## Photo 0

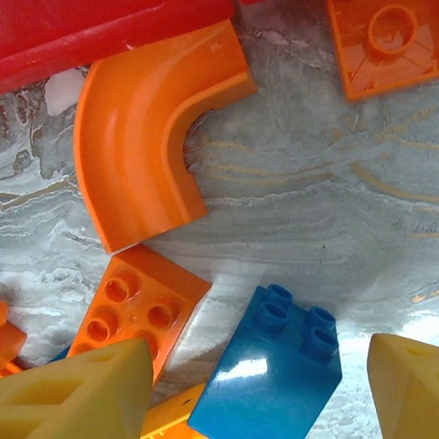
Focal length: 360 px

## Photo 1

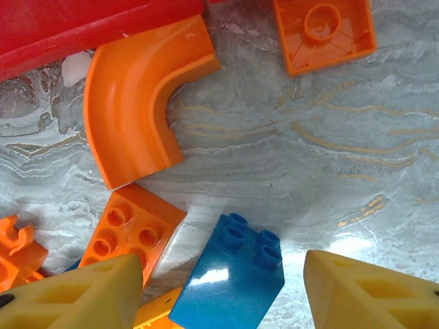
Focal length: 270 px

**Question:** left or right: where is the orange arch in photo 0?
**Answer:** left

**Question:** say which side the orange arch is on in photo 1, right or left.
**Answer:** left

